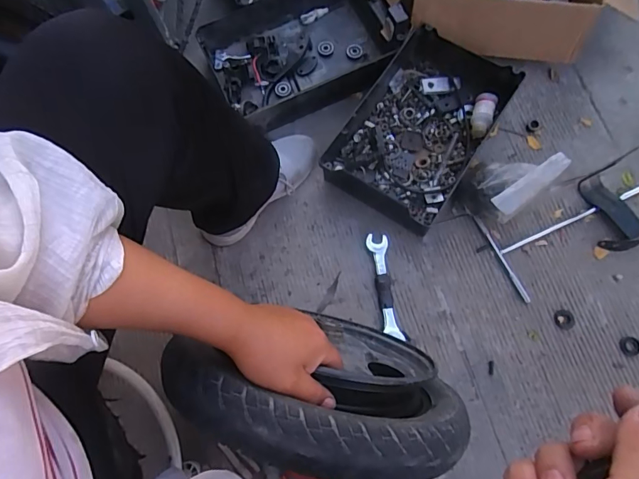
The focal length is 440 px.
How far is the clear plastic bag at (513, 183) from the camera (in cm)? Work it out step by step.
Opposite edges: (485, 219), (560, 152)
True size ~ 16.2 cm
Apparent size = sqrt((560 - 485)**2 + (219 - 152)**2) = 101 px
Depth = focal length * true size / apparent size = 440 * 16.2 / 101 = 70.6 cm
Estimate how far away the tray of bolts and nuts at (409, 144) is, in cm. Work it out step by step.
Opposite edges: (464, 49), (368, 205)
True size ~ 32.4 cm
Apparent size = sqrt((464 - 368)**2 + (205 - 49)**2) = 183 px
Depth = focal length * true size / apparent size = 440 * 32.4 / 183 = 77.9 cm
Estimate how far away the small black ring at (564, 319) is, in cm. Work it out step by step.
Opposite edges: (553, 319), (574, 319)
True size ~ 3.4 cm
Apparent size = 574 - 553 = 21 px
Depth = focal length * true size / apparent size = 440 * 3.4 / 21 = 71.2 cm
